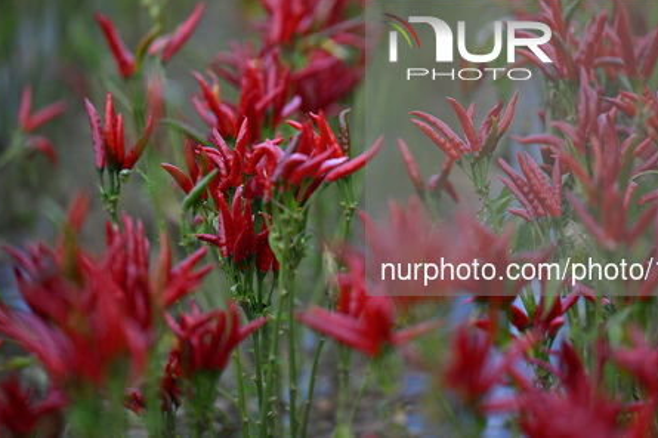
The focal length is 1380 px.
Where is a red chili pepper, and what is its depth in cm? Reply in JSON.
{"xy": [117, 46], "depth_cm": 116.3}
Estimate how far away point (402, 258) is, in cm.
102.3
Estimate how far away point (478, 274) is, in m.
0.985
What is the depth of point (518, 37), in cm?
110.1
